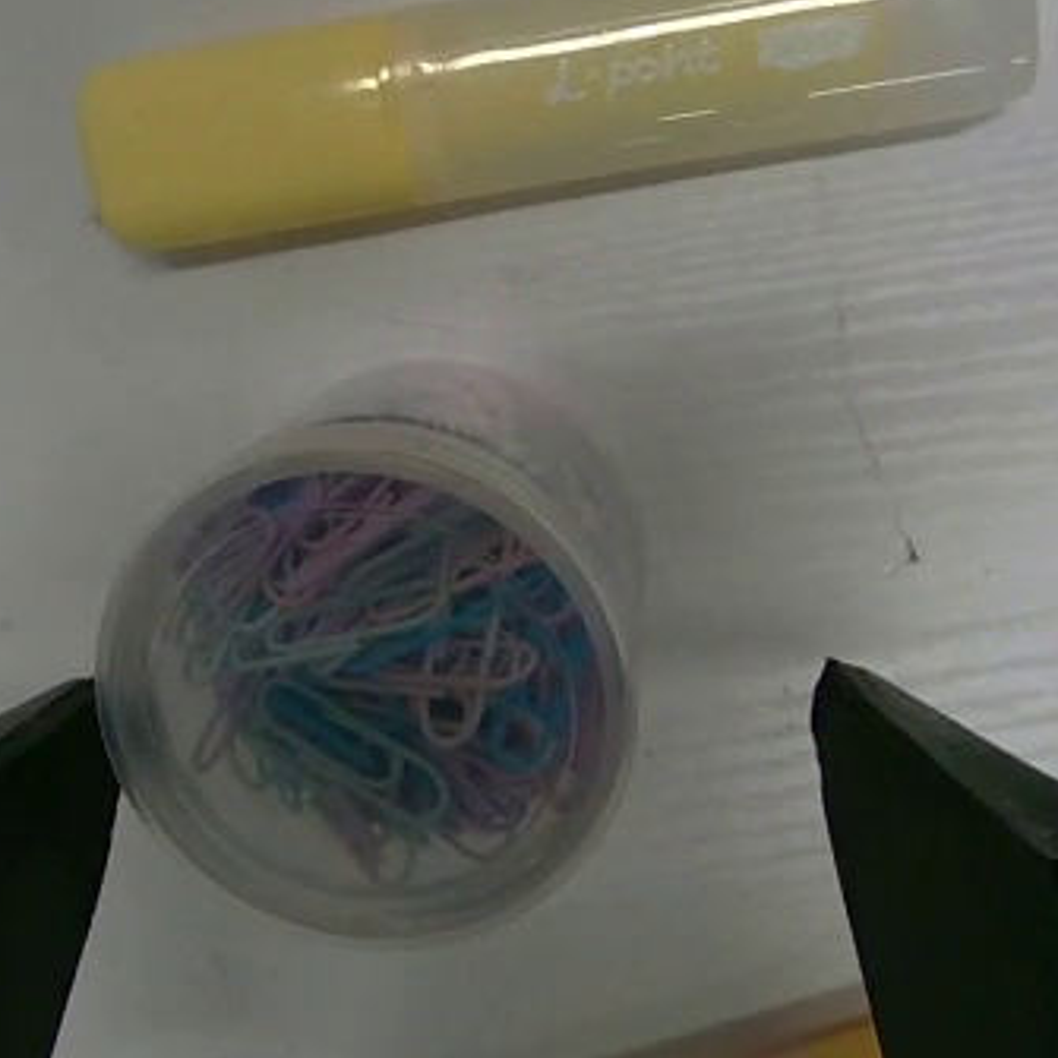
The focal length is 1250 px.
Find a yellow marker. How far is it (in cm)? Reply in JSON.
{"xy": [810, 42], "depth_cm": 14.4}
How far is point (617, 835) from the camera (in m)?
0.192
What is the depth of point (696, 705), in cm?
18.5
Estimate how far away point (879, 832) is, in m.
0.124
